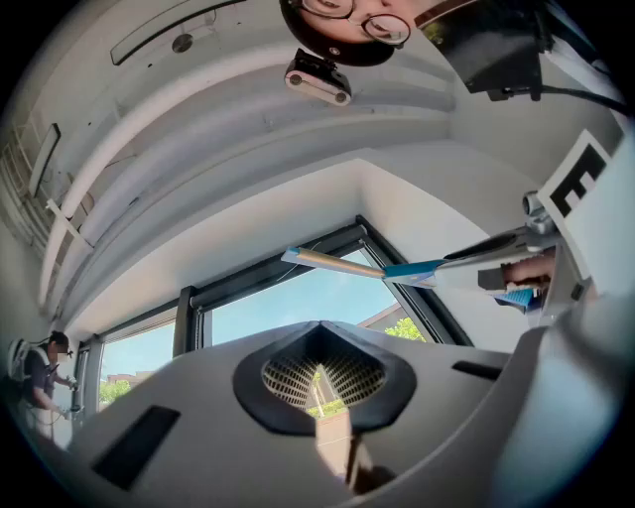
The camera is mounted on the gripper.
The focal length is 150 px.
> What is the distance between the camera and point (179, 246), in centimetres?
41.5 cm
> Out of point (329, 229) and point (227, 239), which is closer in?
point (227, 239)
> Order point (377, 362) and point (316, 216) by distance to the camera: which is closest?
point (377, 362)
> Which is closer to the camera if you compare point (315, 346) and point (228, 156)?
point (315, 346)
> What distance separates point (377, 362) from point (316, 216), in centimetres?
53.6 cm
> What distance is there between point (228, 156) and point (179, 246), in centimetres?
35.2 cm
